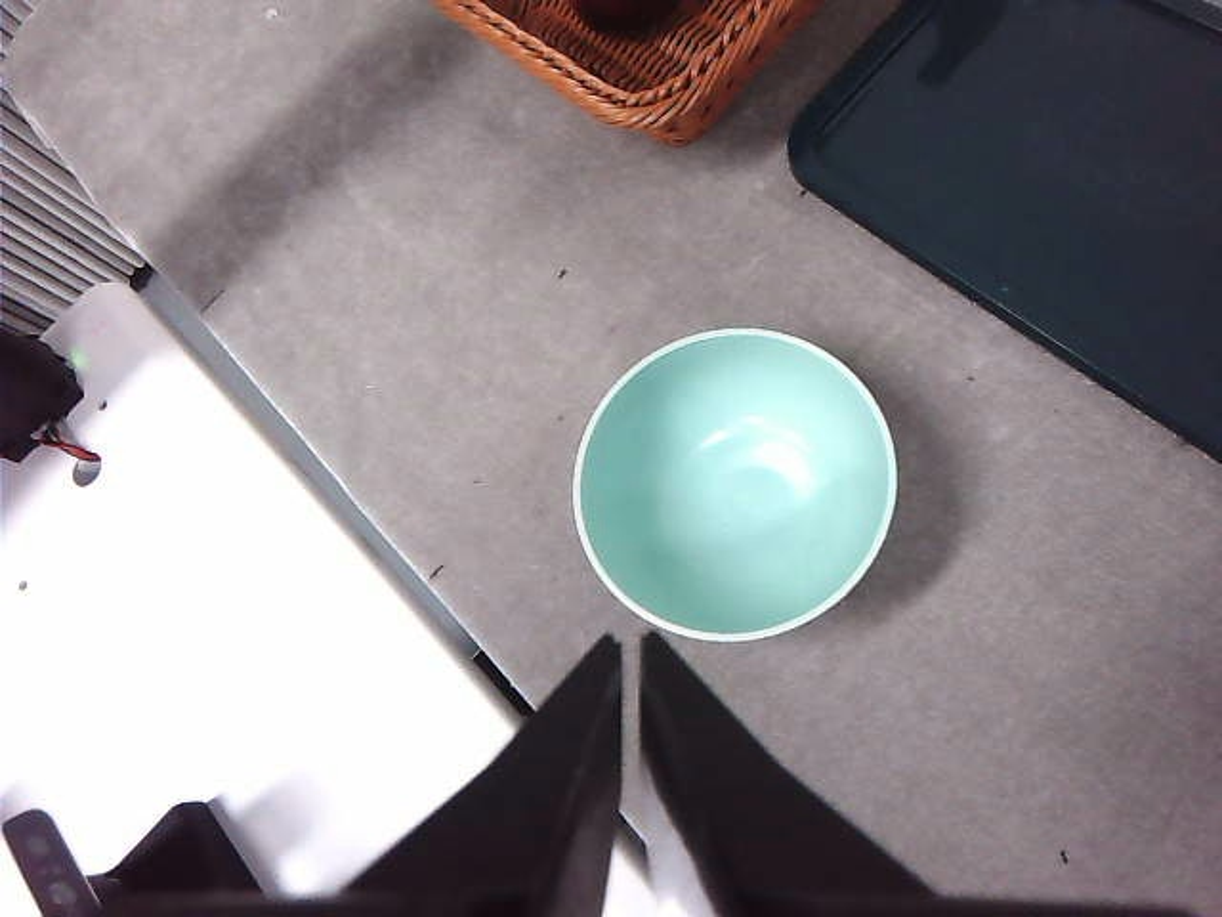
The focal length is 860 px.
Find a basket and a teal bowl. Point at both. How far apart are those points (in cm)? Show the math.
Basket: pixel (711, 56), depth ~ 36.5 cm
Teal bowl: pixel (736, 472), depth ~ 37.2 cm
Offset across the image ~ 17.6 cm
Depth offset = 37.2 - 36.5 = 0.7 cm
Total distance = sqrt(offset across the image**2 + depth offset**2) = sqrt(17.6**2 + 0.7**2) = 17.6 cm
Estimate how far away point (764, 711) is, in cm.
34.3
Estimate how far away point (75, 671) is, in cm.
43.9
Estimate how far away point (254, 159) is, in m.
0.52
